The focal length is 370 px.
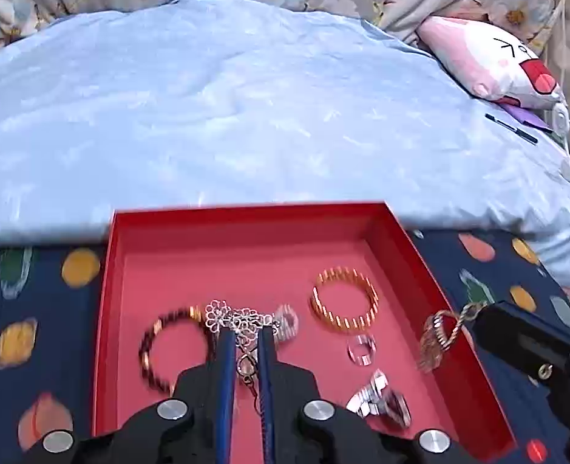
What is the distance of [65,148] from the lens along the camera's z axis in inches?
13.67

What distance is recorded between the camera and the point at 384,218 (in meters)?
0.336

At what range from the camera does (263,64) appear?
63.5 centimetres

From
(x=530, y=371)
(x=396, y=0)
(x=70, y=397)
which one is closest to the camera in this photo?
(x=530, y=371)

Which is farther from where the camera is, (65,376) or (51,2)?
(51,2)

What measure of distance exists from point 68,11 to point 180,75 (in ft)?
1.924

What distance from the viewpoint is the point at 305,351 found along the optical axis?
0.265 m

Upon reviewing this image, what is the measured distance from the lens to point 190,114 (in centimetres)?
43.8

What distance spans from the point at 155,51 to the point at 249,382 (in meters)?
0.646

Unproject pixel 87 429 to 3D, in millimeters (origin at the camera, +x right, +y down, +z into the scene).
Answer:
(-122, 126, 189)

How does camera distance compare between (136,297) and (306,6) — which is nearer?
(136,297)

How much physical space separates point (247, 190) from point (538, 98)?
0.934m

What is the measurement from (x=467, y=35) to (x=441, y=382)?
92.8cm

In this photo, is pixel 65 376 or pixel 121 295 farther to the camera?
pixel 121 295

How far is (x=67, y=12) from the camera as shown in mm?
759

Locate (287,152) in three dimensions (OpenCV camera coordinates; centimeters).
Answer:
(0.3, -8.7, 40.6)

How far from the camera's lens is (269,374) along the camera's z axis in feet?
0.299

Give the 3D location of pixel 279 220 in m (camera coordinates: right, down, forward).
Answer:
(-0.005, -0.010, 0.320)

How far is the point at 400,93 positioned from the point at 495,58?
0.377 m

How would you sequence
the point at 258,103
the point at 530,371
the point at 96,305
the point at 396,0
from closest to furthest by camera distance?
1. the point at 530,371
2. the point at 96,305
3. the point at 258,103
4. the point at 396,0

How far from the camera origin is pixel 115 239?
0.262 meters

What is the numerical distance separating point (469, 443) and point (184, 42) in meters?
0.805

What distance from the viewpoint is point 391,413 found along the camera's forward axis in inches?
8.69
